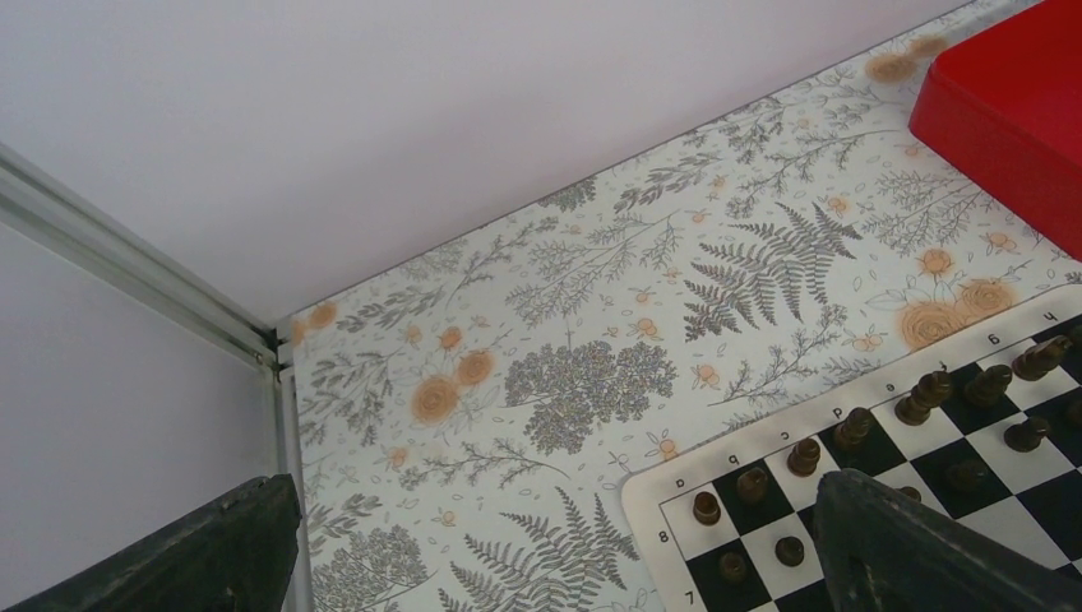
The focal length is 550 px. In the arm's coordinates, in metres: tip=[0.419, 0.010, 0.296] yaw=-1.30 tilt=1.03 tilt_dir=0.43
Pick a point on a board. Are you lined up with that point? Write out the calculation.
Board: pixel (1023, 509)
Spot straight below the gripper: below the image
Gap right in the image ~ 0.197 m
Gap up in the image ~ 0.048 m
Image right, in the arm's axes = (cos(yaw), sin(yaw)) = (cos(-1.30), sin(-1.30)) = (0.267, -0.964)
Image up, in the arm's axes = (-sin(yaw), cos(yaw)) = (0.964, 0.267)
Move = gap right * image right + gap up * image up = 0.197 * (0.267, -0.964) + 0.048 * (0.964, 0.267) = (0.099, -0.177) m
Target = tip + move = (0.419, 0.010) + (0.099, -0.177) = (0.518, -0.167) m
Distance to move = sqrt(0.099**2 + (-0.177)**2) = 0.203 m
Lined up (within 0.02 m)? 0.203 >= 0.02, so no
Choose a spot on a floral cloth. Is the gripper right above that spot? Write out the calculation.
Floral cloth: pixel (782, 249)
Spot straight below the gripper: below the image
Gap right in the image ~ 0.112 m
Gap up in the image ~ 0.248 m
Image right, in the arm's axes = (cos(yaw), sin(yaw)) = (cos(-1.30), sin(-1.30)) = (0.267, -0.964)
Image up, in the arm's axes = (-sin(yaw), cos(yaw)) = (0.964, 0.267)
Move = gap right * image right + gap up * image up = 0.112 * (0.267, -0.964) + 0.248 * (0.964, 0.267) = (0.269, -0.042) m
Target = tip + move = (0.419, 0.010) + (0.269, -0.042) = (0.688, -0.032) m
Distance to move = sqrt(0.269**2 + (-0.042)**2) = 0.272 m
Lined up (within 0.02 m)? 0.272 >= 0.02, so no
